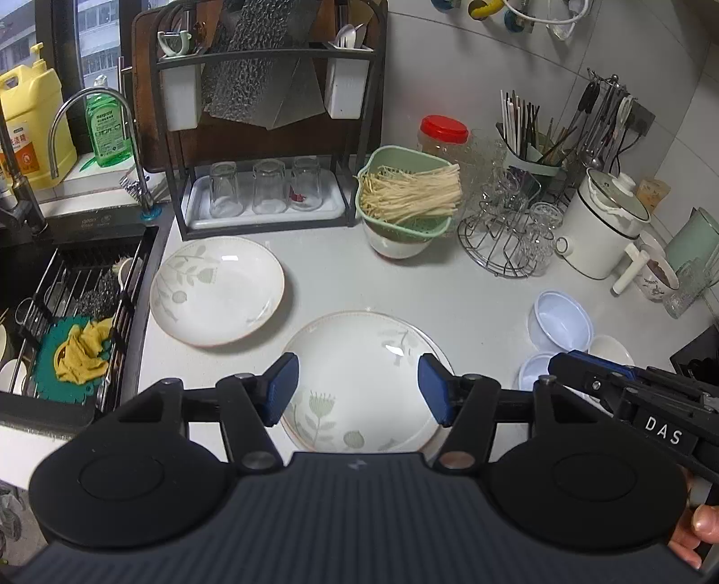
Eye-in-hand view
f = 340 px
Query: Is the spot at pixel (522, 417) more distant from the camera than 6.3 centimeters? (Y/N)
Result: Y
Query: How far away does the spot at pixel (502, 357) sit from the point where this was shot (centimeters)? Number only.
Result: 43.0
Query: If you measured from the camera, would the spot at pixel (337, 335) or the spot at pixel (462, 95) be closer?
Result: spot at pixel (337, 335)
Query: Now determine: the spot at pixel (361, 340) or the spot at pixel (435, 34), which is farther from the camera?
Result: spot at pixel (435, 34)
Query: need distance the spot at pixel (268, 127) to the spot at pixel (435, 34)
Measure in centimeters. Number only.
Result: 34.6
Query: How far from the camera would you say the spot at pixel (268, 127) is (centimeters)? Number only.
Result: 41.3
